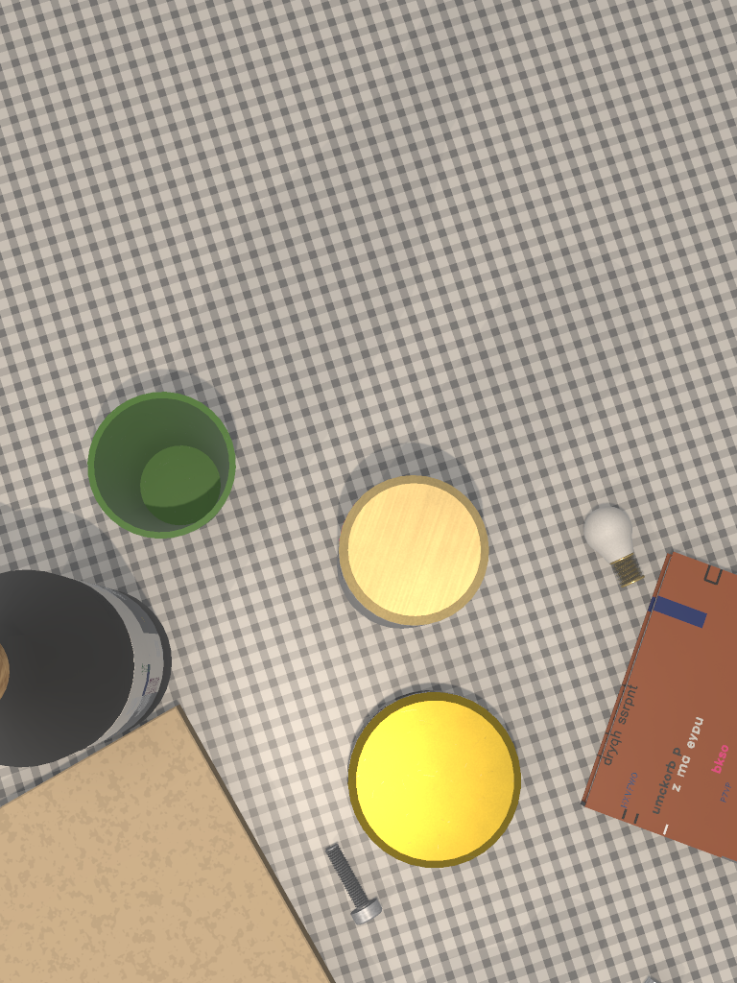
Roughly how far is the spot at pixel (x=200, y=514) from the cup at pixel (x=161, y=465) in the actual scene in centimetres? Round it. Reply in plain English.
From the spot at pixel (x=200, y=514) to the cup at pixel (x=161, y=465) it is 3 centimeters.
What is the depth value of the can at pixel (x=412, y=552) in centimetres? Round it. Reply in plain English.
The depth of the can at pixel (x=412, y=552) is 65 centimeters.
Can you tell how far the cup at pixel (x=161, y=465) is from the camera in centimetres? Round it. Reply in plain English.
The cup at pixel (x=161, y=465) is at a depth of 77 centimeters.
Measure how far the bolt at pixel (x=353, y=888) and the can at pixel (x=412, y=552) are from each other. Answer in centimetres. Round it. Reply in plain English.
In the real scene, the bolt at pixel (x=353, y=888) and the can at pixel (x=412, y=552) are separated by 20 centimeters, point to point.
